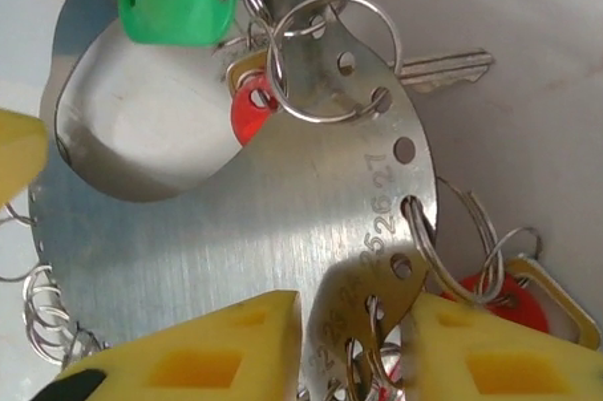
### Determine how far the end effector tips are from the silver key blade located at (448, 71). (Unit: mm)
Approximately 54 millimetres

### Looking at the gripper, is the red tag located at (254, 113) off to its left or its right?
Left

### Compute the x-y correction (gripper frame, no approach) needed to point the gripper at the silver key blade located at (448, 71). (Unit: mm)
21 millimetres to the right / 33 millimetres up

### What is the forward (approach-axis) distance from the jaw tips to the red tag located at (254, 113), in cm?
Approximately 4.9 centimetres

